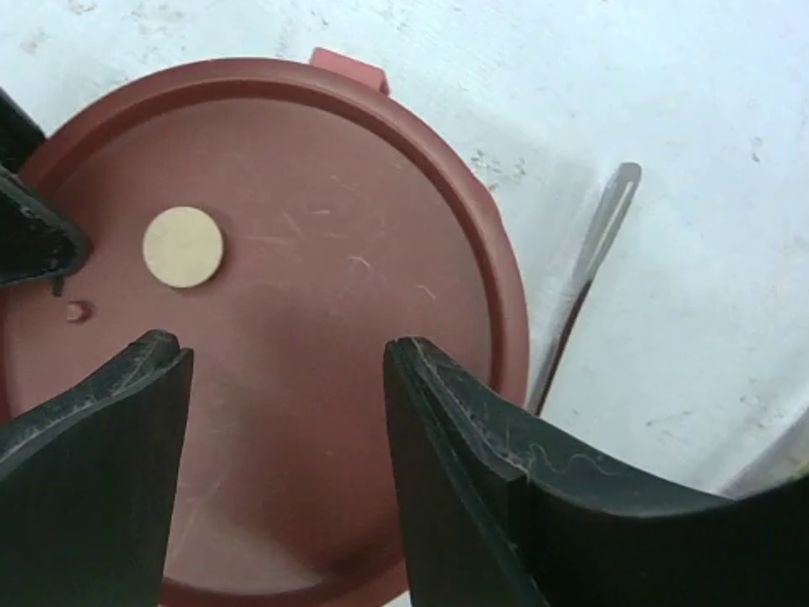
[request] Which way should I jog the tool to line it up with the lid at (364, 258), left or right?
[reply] right
